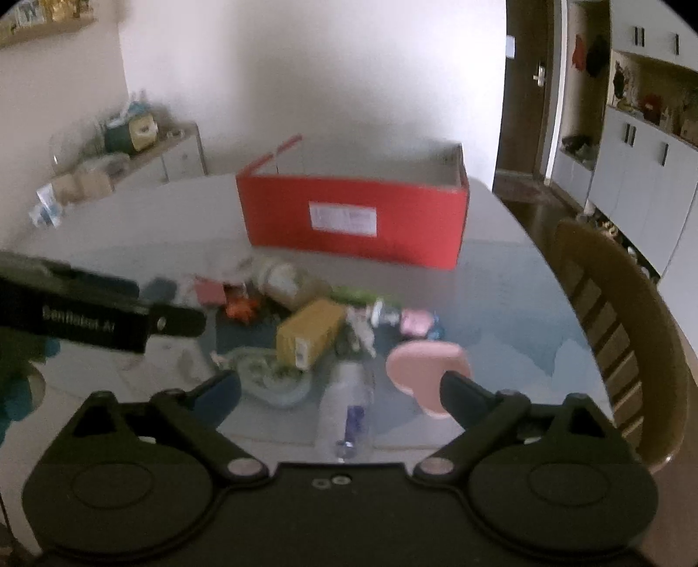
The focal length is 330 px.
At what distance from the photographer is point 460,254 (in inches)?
15.34

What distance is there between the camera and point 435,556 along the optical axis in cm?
3.8

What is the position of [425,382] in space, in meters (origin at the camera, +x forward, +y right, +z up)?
(0.235, 0.063, -0.065)

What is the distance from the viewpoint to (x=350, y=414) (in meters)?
0.192

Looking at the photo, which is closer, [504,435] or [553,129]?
[504,435]

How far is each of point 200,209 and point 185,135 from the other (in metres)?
0.817

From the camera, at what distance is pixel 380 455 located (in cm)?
20.6

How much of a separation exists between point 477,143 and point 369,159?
89.3 centimetres

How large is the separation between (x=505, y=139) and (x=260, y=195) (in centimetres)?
280.0

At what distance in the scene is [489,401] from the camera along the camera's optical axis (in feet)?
0.319

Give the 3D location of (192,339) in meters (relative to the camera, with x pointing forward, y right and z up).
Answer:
(0.296, -0.149, -0.043)

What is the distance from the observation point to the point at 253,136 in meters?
1.179

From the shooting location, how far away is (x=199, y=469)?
0.056m

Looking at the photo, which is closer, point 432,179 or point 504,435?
point 504,435

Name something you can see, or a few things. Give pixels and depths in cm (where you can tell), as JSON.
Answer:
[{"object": "pink heart-shaped dish", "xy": [430, 362], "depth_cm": 24.9}, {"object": "clear bottle", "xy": [349, 410]}, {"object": "red open box", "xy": [354, 223], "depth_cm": 35.7}, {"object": "low cabinet", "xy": [136, 163], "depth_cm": 85.4}, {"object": "yellow carton", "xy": [310, 334], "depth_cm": 23.8}, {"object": "wooden chair", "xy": [620, 314], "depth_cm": 33.9}]

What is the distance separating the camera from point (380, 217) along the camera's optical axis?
0.343 metres

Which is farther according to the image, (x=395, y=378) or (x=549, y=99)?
(x=549, y=99)

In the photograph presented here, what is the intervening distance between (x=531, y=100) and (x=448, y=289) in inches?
111.97
